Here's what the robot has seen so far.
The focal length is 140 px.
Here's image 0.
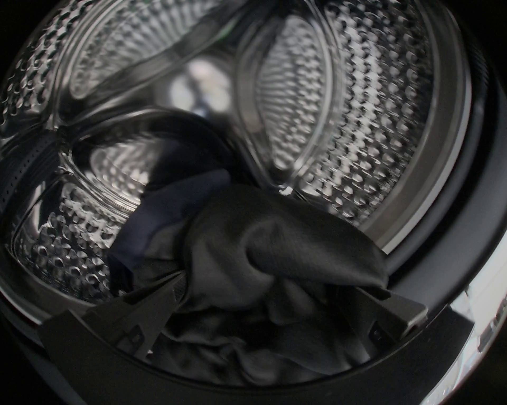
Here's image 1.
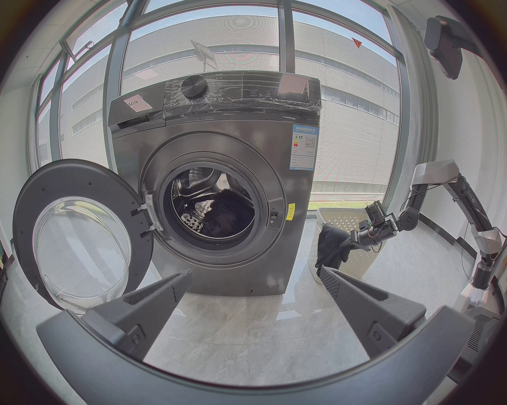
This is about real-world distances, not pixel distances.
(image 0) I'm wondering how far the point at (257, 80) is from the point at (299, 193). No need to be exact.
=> The distance is about 23cm.
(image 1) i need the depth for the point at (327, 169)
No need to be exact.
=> The depth is 114cm.
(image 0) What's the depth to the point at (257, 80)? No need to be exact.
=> 14cm from the camera.
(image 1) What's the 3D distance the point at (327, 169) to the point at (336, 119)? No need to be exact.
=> Around 45cm, point to point.
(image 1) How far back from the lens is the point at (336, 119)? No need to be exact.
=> Roughly 95cm.
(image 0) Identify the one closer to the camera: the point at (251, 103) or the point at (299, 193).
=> The point at (251, 103), by the look of it.
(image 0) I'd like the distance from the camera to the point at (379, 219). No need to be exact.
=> I'd say 19cm.
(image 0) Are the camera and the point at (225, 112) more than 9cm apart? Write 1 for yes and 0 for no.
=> 1
